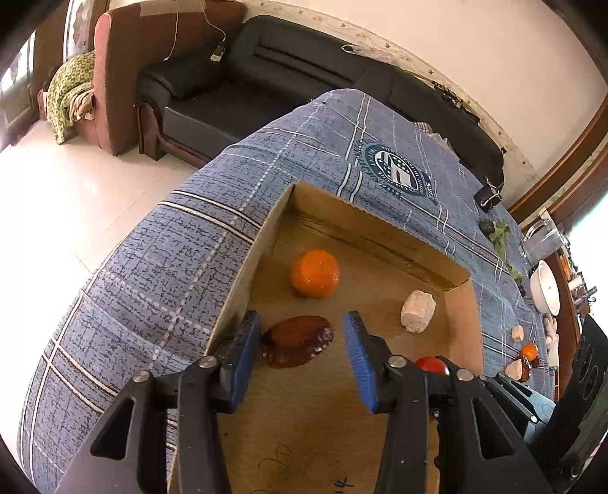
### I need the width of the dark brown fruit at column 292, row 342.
The dark brown fruit at column 292, row 342: about 2.6 cm.

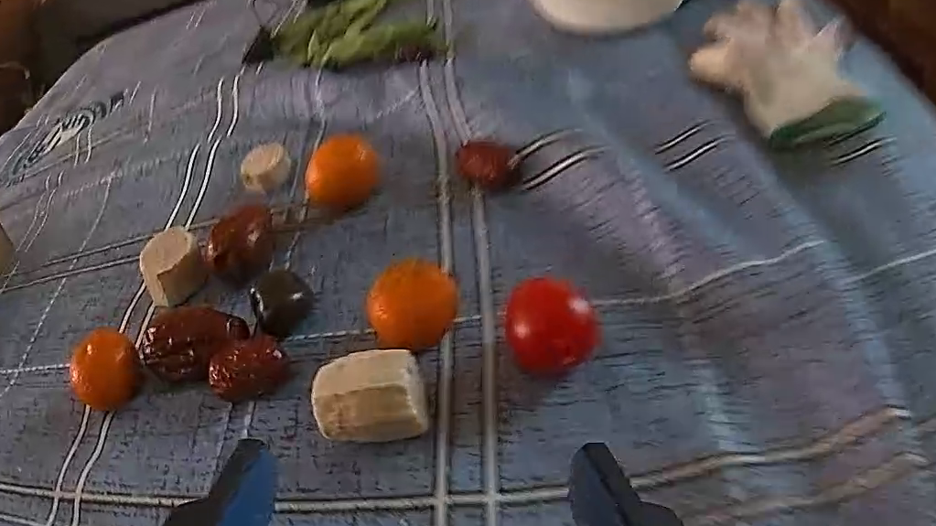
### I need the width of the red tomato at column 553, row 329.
The red tomato at column 553, row 329: about 2.9 cm.

